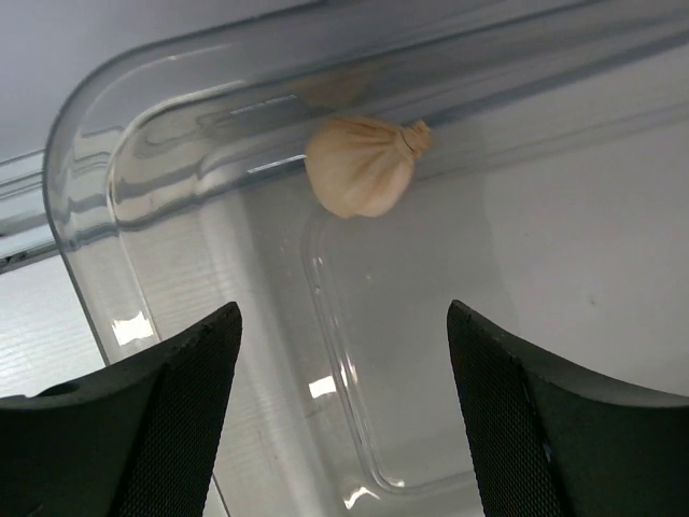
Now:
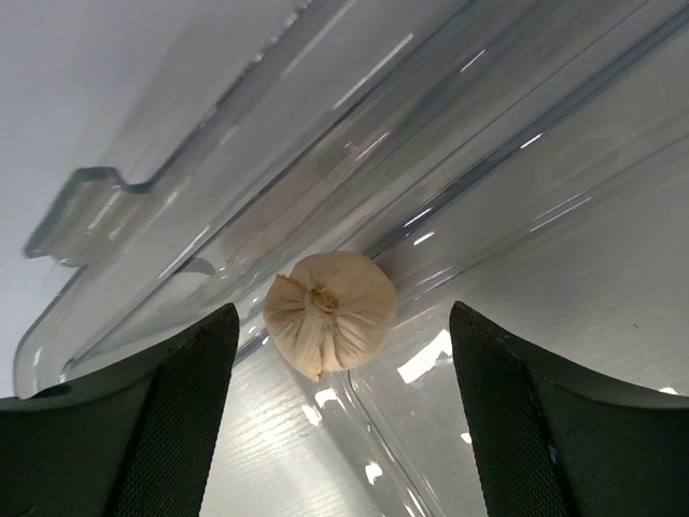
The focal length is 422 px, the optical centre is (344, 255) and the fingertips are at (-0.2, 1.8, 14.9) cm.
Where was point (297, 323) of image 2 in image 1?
[372, 155]
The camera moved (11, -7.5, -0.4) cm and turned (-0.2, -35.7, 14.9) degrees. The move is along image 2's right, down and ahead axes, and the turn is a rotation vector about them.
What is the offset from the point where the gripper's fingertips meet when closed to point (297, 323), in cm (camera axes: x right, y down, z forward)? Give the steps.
In image 1: (372, 155)
Lens distortion: small
Without the rotation = (372, 155) rotated by (0.2, 35.7, -14.9) degrees = (648, 81)
Shift in x = 648 - 297 = 351 px
Pixels from centre = 648 - 344 = 304 px
Depth = (focal length × move right - pixels from centre × move ahead) / shift = (422 × 11 - 304 × (-0.4)) / 351 = (4642 - (-121.6)) / 351 = 4763.6 / 351 = 13.6 cm
Right of the camera = (x - centre x) × depth / focal length = (297 - 344) × 13.6 / 422 = -1.5 cm
Down from the camera = (y - centre y) × depth / focal length = (323 - 255) × 13.6 / 422 = 2.2 cm
From the fingertips = (right, down, depth) - fingertips = (-1.5, 2.2, 13.6) - (-0.2, 1.8, 14.9) = (-1.3, 0.4, -1.3) cm
Would closing now pinch that exact spot? yes
